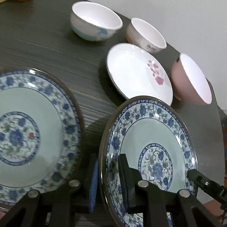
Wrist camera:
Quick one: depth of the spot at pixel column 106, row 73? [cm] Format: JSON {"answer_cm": 25.7}
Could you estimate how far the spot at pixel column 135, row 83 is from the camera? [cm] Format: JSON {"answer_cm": 27.8}
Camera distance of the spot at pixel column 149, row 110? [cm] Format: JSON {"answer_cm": 19.5}
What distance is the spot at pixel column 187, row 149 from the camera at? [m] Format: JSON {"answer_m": 0.204}
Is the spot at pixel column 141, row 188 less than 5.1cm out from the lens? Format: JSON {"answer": false}
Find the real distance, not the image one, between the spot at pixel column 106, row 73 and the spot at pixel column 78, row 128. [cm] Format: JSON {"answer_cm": 12.8}
